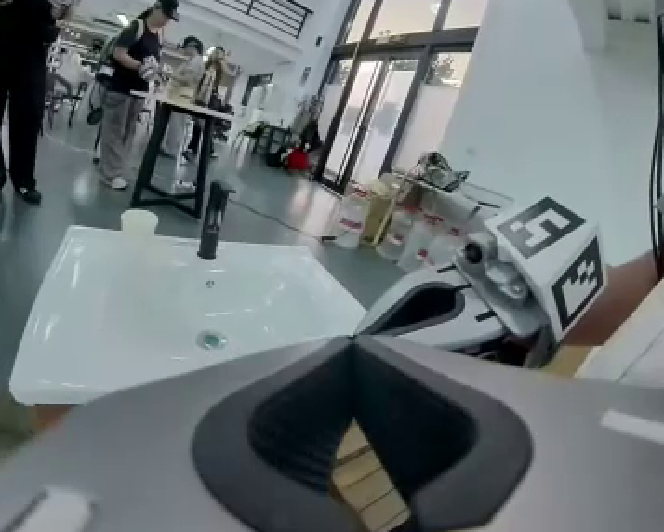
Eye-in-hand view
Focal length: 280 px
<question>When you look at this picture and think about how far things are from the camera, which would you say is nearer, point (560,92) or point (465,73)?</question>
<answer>I'd say point (560,92).</answer>
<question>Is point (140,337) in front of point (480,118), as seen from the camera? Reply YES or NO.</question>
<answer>YES</answer>
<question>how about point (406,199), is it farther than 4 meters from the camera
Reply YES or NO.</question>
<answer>NO</answer>
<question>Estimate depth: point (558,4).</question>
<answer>I'd say 1.39 meters.</answer>
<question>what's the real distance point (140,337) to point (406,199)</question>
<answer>About 2.53 meters, straight-line.</answer>
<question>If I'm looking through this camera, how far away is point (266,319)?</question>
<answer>It's about 0.54 meters away.</answer>
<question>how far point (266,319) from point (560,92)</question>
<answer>The distance is about 2.78 meters.</answer>
